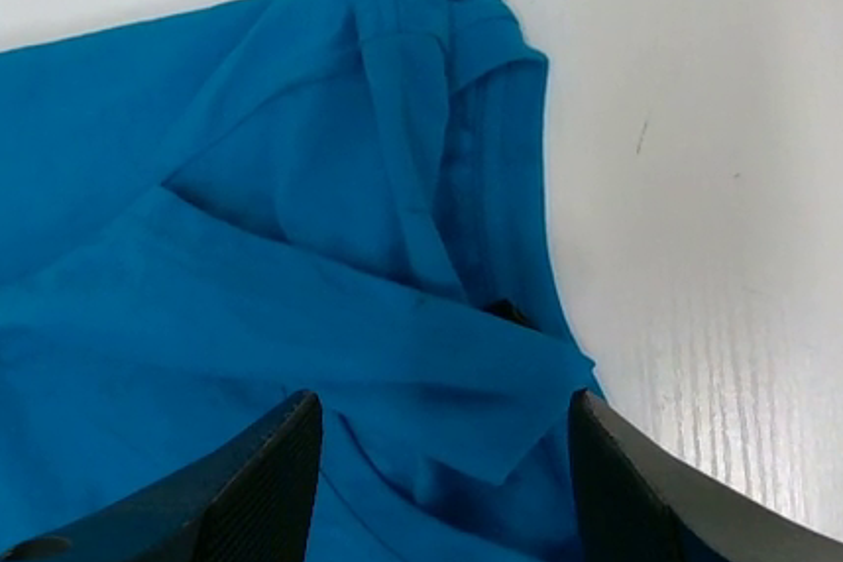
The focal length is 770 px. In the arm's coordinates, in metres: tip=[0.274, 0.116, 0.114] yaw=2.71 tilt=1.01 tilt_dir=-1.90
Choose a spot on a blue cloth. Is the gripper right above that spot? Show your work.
Blue cloth: pixel (105, 242)
Going straight down, the gripper lands at: (491, 404)
Error right in the image ~ -0.116 m
Error up in the image ~ 0.050 m
Image right, in the arm's axes = (cos(yaw), sin(yaw)) = (cos(2.71), sin(2.71)) = (-0.908, 0.418)
Image up, in the arm's axes = (-sin(yaw), cos(yaw)) = (-0.418, -0.908)
Move = error right * image right + error up * image up = -0.116 * (-0.908, 0.418) + 0.050 * (-0.418, -0.908) = (0.084, -0.094) m
Goal = tip + move = (0.274, 0.116) + (0.084, -0.094) = (0.358, 0.022) m
Length of the move = sqrt(0.084**2 + (-0.094)**2) = 0.126 m
Lined up (within 0.02 m)? 0.126 >= 0.02, so no
